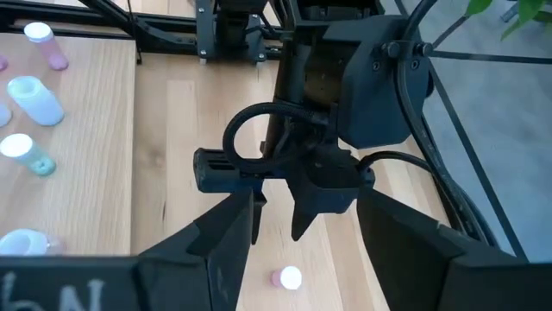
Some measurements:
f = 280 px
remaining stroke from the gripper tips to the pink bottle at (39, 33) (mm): 277
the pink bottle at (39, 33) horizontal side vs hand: left
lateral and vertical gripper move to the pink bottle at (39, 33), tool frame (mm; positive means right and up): [-310, 77]
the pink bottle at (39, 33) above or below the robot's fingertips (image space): above
